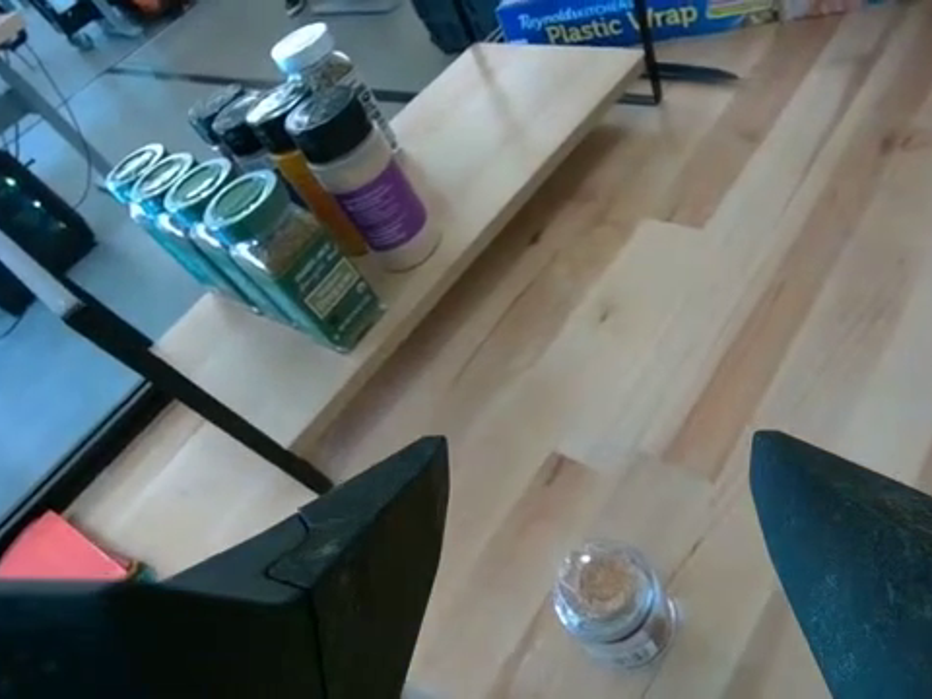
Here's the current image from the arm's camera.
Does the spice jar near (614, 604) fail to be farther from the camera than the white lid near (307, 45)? Yes
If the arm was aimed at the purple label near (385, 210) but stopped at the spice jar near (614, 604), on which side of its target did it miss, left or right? Right
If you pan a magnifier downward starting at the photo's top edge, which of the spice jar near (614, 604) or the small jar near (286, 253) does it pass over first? The small jar
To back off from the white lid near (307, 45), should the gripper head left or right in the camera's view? Right
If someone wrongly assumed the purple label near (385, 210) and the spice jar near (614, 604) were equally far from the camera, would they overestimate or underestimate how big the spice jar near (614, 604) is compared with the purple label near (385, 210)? Overestimate
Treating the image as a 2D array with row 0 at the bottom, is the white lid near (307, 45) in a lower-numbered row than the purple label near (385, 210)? No
